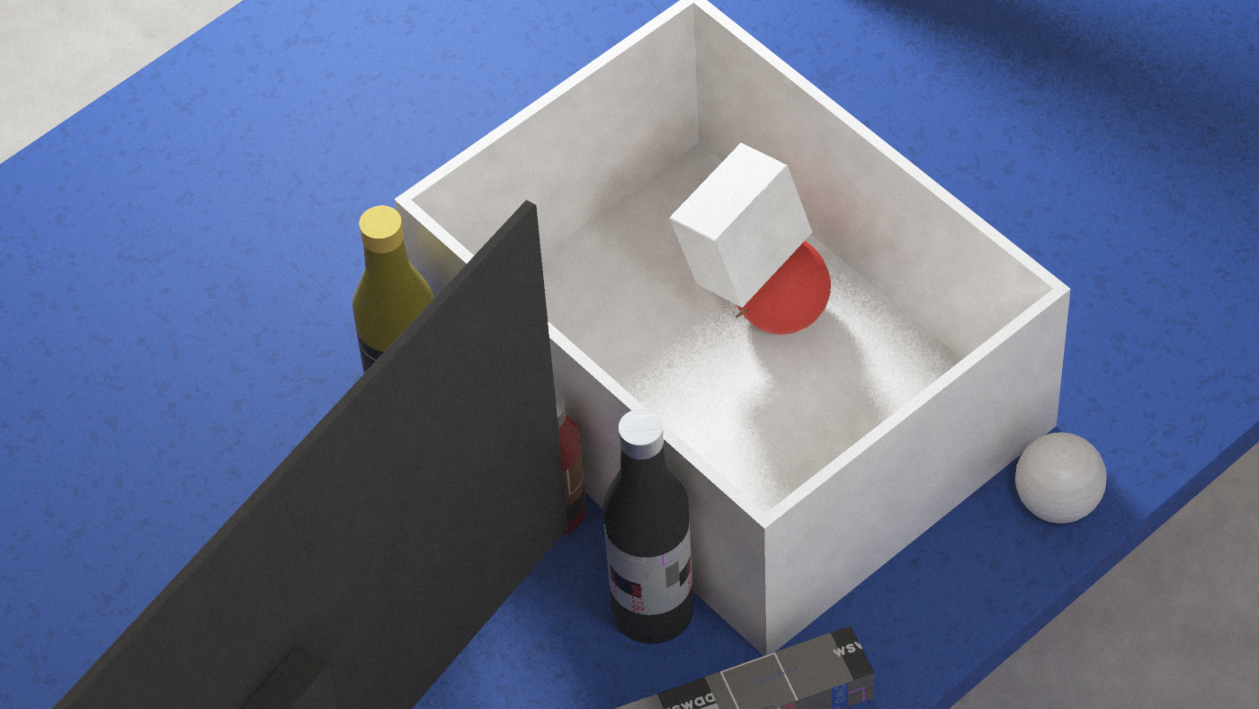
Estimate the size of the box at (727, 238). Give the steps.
Actual size ≈ 10.9 cm
Opposite edges: (693, 275), (790, 172)
Apparent size = √((790 − 693)² + (275 − 172)²) = 141 px
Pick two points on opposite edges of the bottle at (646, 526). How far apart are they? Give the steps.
Actual size ≈ 5.9 cm
Opposite edges: (604, 529), (688, 524)
Apparent size = √((688 − 604)² + (529 − 524)²) = 84 px
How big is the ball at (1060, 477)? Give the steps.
Actual size ≈ 6.5 cm
Opposite edges: (1029, 509), (1092, 446)
Apparent size = √((1092 − 1029)² + (509 − 446)²) = 89 px
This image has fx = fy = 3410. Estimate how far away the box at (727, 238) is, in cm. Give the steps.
Distance from the camera = focal length × actual size ÷ apparent size = 3410 × 10.9 ÷ 141 = 263.6 cm
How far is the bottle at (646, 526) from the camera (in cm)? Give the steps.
Distance from the camera = focal length × actual size ÷ apparent size = 3410 × 5.9 ÷ 84 = 239.5 cm
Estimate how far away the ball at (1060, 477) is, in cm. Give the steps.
Distance from the camera = focal length × actual size ÷ apparent size = 3410 × 6.5 ÷ 89 = 249.0 cm
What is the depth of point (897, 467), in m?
2.43
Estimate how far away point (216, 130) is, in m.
2.79
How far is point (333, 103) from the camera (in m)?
2.81
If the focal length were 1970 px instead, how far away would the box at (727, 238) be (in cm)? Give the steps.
Distance from the camera = focal length × actual size ÷ apparent size = 1970 × 10.9 ÷ 141 = 152.3 cm
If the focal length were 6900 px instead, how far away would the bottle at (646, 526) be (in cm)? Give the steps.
Distance from the camera = focal length × actual size ÷ apparent size = 6900 × 5.9 ÷ 84 = 484.6 cm
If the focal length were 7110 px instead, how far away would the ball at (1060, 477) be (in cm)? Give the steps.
Distance from the camera = focal length × actual size ÷ apparent size = 7110 × 6.5 ÷ 89 = 519.3 cm
